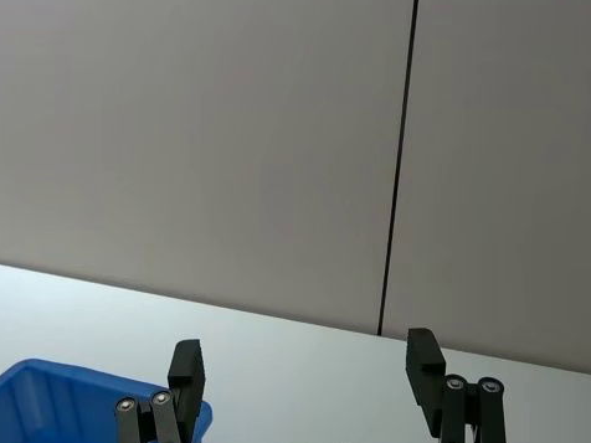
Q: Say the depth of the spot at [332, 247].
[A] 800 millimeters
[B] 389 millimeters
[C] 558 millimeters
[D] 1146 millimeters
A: C
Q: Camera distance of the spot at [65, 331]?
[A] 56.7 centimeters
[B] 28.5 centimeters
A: A
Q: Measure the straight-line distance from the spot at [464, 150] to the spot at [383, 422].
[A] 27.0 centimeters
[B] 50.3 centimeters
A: A
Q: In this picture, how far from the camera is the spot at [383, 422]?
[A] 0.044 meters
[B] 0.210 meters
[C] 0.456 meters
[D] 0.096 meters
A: C
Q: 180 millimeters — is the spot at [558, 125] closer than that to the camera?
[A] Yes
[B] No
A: B
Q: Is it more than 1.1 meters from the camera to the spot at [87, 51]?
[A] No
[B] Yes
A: A
